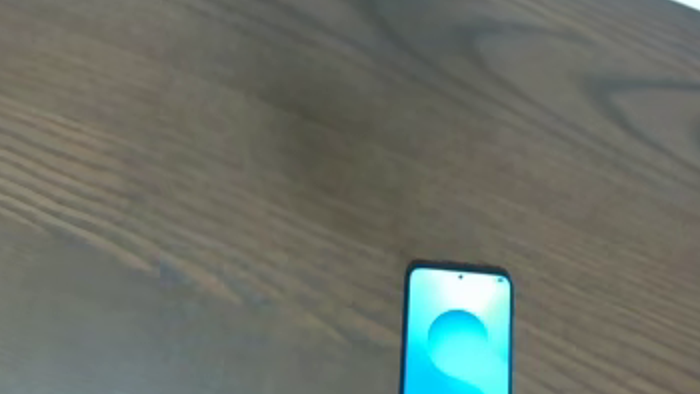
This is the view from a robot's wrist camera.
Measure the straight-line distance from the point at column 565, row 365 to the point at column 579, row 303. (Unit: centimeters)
About 4.6 centimeters, straight-line.
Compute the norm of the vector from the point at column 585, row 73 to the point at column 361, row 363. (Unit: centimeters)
About 28.6 centimeters.
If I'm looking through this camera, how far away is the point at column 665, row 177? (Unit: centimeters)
Close to 51.7 centimeters.
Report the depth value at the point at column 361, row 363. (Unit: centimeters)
I'd estimate 43.7 centimeters.
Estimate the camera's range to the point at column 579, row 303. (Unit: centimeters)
Depth: 47.7 centimeters.
